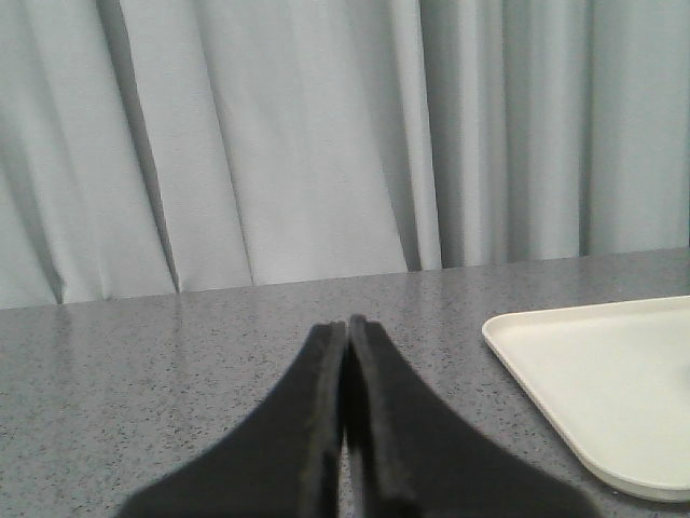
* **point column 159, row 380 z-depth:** 42 centimetres
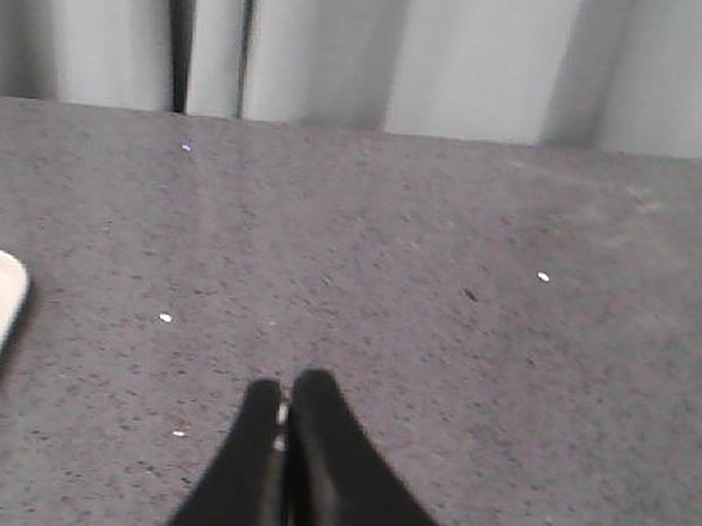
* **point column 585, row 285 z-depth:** 54 centimetres
